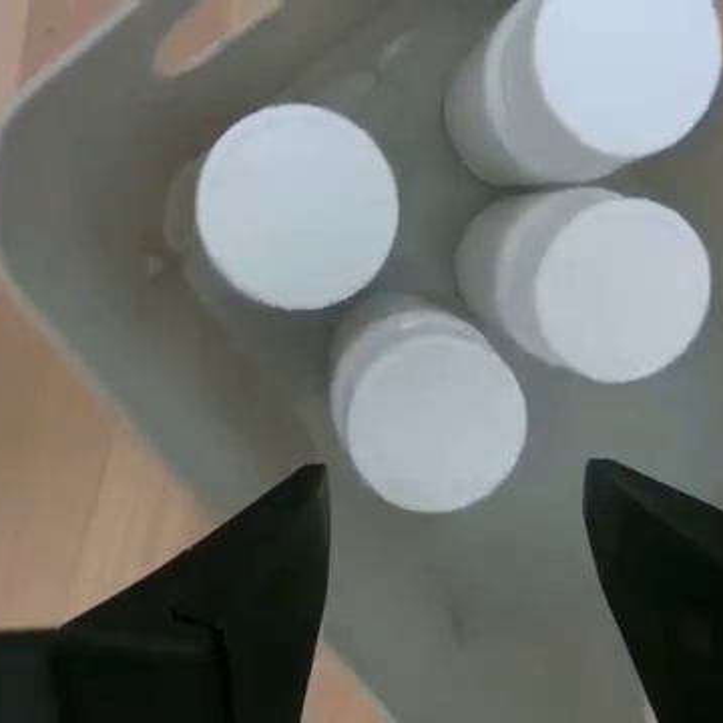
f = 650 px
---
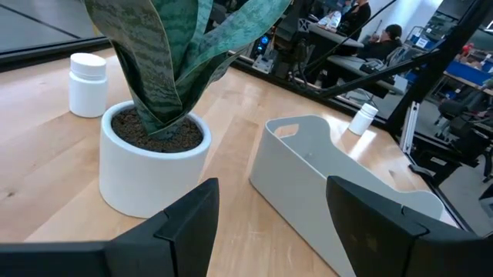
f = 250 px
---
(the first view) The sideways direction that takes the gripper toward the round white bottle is right.
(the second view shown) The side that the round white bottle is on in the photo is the left.
